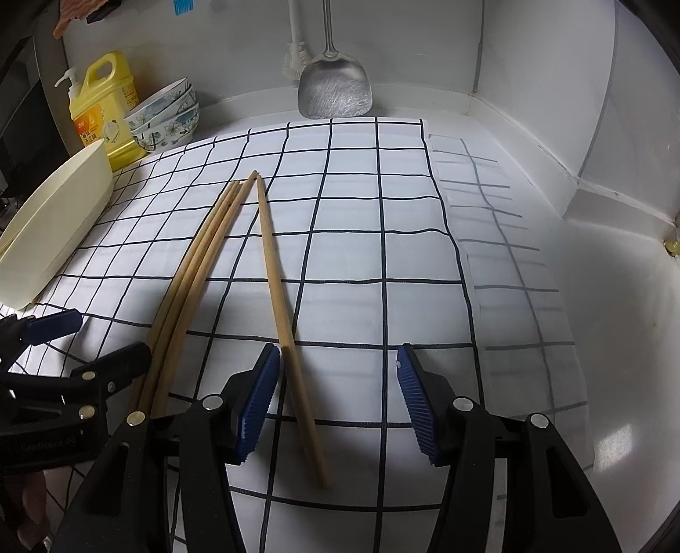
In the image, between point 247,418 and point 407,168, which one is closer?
point 247,418

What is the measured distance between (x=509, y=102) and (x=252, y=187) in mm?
340

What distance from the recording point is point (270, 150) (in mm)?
254

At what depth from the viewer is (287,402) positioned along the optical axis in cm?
11.4

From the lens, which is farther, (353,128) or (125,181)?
(125,181)

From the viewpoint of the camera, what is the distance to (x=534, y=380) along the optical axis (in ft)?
0.352

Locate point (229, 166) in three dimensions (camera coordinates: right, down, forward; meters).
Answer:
(-0.115, -0.116, 0.251)

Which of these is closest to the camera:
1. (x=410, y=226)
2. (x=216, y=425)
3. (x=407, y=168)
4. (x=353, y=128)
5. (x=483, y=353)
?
(x=216, y=425)

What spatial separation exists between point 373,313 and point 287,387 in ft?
0.189

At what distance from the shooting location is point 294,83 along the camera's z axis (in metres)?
0.339

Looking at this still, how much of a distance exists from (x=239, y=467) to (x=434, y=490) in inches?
3.39

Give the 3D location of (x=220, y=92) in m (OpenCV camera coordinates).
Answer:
(-0.195, -0.307, 0.341)

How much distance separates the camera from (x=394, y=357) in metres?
0.124

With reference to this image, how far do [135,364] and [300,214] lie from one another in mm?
147

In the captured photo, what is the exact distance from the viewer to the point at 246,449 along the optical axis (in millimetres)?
63

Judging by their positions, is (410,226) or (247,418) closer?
(247,418)

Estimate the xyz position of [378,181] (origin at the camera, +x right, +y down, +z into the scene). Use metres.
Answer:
(0.032, -0.079, 0.214)

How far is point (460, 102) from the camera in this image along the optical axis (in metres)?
0.340

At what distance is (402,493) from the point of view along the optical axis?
0.083m

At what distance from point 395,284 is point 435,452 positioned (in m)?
0.101

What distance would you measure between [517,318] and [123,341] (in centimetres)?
24.7

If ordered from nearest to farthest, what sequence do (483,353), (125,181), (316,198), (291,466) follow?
1. (291,466)
2. (483,353)
3. (316,198)
4. (125,181)

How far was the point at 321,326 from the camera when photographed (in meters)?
0.137
